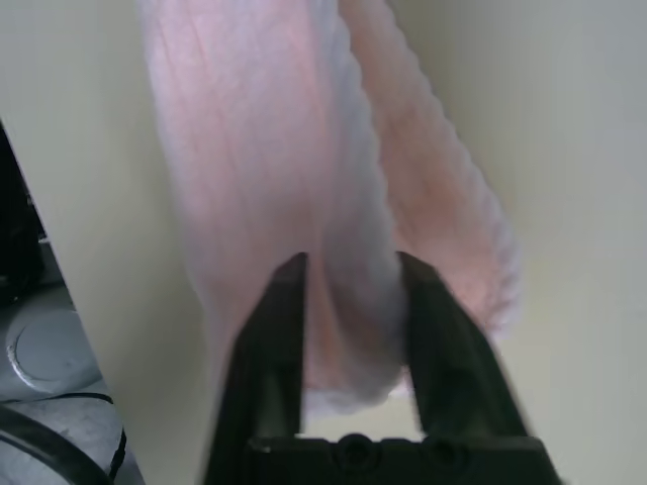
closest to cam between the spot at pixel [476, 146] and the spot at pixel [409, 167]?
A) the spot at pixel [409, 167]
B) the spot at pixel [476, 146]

A)

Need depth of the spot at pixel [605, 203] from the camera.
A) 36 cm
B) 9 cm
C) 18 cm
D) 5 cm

C)

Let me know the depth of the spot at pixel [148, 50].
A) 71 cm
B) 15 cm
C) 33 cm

B)

